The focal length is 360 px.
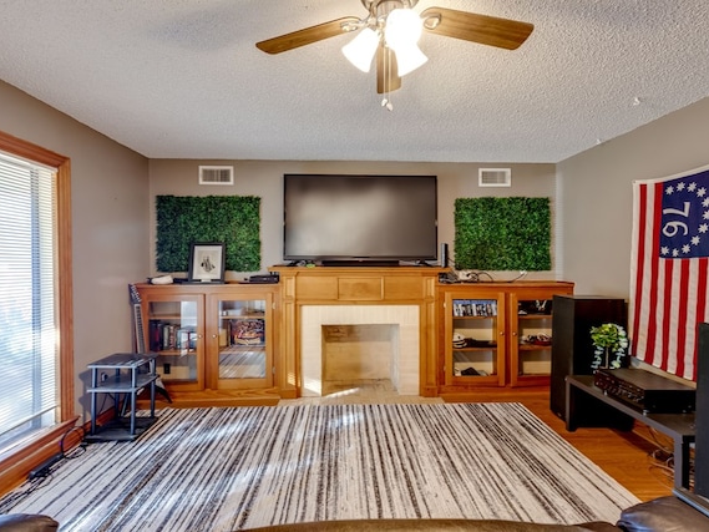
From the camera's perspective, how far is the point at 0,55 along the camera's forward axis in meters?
2.01

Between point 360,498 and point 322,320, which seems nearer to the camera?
point 360,498

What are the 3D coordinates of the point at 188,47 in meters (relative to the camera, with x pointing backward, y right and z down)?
(-1.94, -0.89, -1.17)

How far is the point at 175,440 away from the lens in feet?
9.54

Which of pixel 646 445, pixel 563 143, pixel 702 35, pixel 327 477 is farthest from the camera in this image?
pixel 563 143

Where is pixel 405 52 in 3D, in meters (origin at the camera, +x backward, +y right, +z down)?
(-1.44, 0.21, -0.85)

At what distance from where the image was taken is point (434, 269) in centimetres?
380

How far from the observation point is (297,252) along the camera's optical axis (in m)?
3.97

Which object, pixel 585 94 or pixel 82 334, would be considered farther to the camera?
pixel 82 334

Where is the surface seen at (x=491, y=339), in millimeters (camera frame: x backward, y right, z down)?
(-4002, 1528, 817)

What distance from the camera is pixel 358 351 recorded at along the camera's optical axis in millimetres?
4328

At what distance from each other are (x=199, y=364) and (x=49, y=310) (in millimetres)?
1413

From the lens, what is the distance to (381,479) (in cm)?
236

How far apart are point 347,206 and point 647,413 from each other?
304 centimetres

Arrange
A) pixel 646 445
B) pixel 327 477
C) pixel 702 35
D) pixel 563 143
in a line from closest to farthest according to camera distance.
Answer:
pixel 702 35, pixel 327 477, pixel 646 445, pixel 563 143

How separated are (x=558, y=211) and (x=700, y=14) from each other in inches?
107

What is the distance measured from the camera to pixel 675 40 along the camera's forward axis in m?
1.84

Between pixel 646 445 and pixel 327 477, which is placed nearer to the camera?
pixel 327 477

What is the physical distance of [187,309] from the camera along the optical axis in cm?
384

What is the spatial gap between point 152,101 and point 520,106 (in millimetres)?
2668

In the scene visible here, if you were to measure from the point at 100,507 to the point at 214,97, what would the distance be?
2.67 m

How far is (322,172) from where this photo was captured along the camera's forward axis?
4085mm

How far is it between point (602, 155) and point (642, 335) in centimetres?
174
